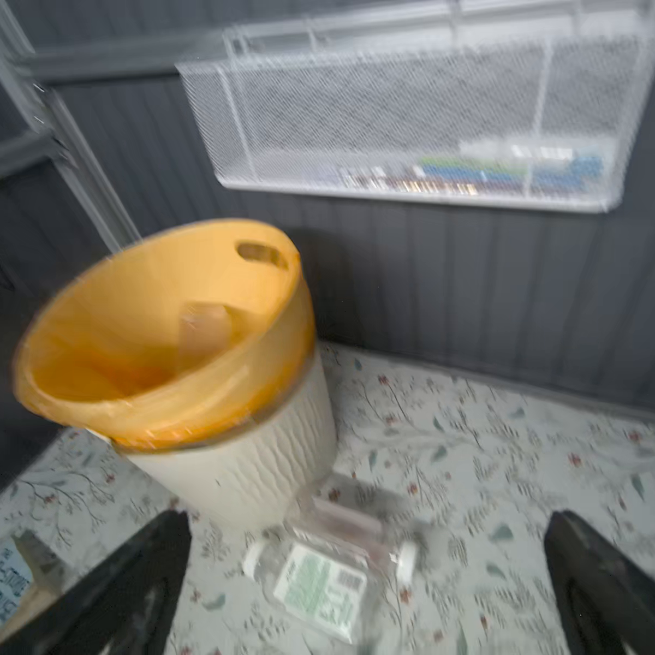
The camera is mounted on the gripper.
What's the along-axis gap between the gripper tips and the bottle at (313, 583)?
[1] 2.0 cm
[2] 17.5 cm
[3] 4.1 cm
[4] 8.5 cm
[2]
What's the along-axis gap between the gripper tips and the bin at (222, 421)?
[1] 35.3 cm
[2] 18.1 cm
[2]
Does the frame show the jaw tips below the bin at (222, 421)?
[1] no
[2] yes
[2]
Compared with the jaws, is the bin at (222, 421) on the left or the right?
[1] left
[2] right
[1]
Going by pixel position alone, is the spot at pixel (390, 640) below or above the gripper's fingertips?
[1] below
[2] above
[1]
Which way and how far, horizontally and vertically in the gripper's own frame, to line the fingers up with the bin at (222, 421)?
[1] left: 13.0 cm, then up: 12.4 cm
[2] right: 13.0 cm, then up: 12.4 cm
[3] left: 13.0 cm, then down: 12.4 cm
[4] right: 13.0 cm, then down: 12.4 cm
[3]
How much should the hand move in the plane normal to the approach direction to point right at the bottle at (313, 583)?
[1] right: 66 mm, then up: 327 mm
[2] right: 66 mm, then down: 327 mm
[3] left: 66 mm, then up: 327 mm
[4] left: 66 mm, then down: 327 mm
[4]
